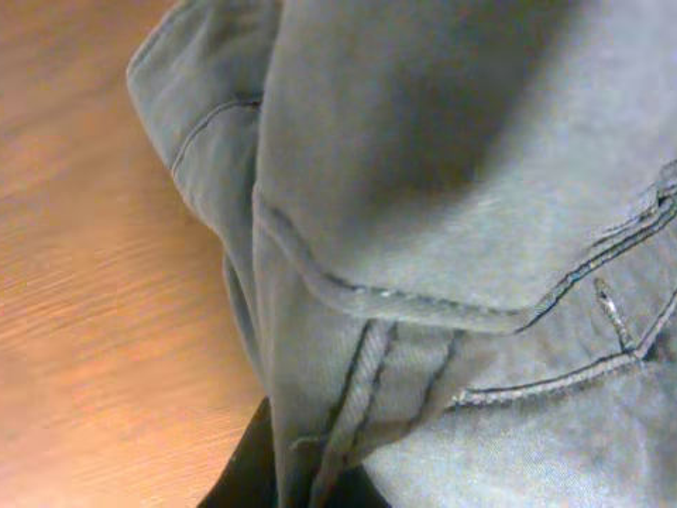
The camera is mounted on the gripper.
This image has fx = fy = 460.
The spot at pixel column 573, row 371 appears at a camera distance of 154 millimeters.
The range from the camera to the spot at pixel column 174, row 209 is 297 millimeters.
Taking depth into account, the spot at pixel column 174, row 209 and the spot at pixel column 150, row 148 are 45 millimeters apart.
